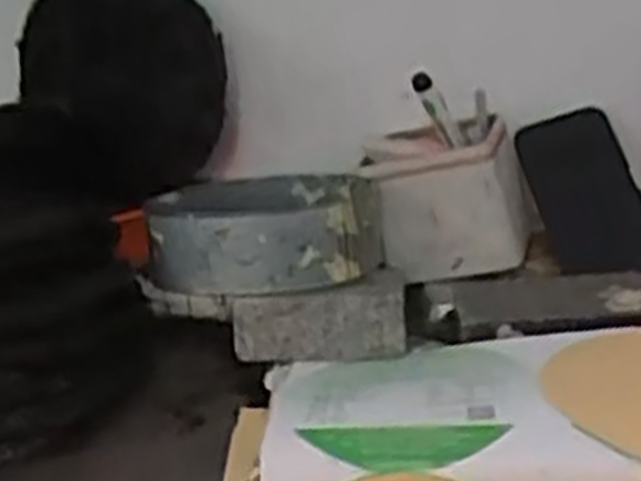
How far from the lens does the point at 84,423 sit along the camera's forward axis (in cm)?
75.3

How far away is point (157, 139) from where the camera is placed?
3.001 ft

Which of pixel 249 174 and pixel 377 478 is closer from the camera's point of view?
pixel 377 478

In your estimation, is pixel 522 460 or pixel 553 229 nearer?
pixel 522 460

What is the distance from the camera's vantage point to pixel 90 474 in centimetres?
73.2

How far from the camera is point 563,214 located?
38.94 inches

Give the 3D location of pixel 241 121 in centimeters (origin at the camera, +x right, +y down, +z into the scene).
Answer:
(-6.8, -10.2, 95.8)

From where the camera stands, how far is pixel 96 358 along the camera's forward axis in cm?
76.2

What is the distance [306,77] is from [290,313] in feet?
0.75

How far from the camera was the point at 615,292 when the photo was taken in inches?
31.68

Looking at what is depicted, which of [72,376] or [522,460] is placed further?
[72,376]

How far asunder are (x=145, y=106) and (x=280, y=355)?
0.782 ft

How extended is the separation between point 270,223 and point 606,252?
1.272 feet

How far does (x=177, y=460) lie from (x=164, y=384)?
6.3 cm

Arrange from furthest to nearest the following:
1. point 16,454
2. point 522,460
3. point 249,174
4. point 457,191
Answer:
point 249,174
point 457,191
point 16,454
point 522,460

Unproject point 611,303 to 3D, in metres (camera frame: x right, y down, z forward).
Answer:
(0.203, 0.044, 0.791)

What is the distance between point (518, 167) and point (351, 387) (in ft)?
0.93

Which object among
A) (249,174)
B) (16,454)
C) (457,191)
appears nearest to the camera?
(16,454)

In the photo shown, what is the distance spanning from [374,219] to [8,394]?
298mm

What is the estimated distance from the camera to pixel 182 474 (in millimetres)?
753

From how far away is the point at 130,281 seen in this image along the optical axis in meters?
0.88

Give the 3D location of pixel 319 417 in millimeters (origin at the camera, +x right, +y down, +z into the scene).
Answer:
(-1, 105, 665)

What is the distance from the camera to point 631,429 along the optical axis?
642mm
